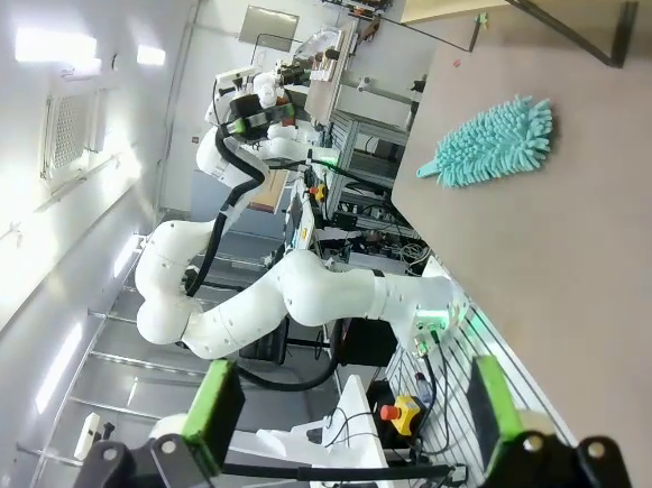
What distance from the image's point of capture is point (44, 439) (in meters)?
2.503

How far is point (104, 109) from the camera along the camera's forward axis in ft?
10.429

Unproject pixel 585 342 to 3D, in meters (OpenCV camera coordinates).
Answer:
(0.290, 0.109, 0.379)

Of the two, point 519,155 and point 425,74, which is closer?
point 519,155

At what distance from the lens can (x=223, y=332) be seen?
862 mm

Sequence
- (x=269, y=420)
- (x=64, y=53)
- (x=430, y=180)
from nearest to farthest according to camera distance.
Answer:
(x=430, y=180)
(x=64, y=53)
(x=269, y=420)

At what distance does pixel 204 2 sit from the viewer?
4.680 m

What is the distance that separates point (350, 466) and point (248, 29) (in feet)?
17.965

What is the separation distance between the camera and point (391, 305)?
905 millimetres

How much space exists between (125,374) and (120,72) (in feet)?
9.639

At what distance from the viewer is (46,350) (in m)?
2.722

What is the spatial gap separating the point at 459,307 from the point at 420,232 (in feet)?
0.642

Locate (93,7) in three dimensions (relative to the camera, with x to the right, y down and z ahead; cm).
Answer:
(-196.1, -200.6, 259.6)

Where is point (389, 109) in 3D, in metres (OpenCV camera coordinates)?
(0.556, -1.186, 3.398)

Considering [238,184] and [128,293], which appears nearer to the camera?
[238,184]

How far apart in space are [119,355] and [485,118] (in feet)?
12.971

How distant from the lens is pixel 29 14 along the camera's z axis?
184.8 centimetres

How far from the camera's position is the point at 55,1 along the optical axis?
207.0 cm

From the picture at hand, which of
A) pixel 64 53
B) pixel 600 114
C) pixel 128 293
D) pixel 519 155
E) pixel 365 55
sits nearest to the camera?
pixel 600 114

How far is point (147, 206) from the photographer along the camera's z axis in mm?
4868

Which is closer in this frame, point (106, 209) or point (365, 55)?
point (106, 209)

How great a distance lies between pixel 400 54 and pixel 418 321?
129.22 inches

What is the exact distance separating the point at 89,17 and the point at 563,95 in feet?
11.663
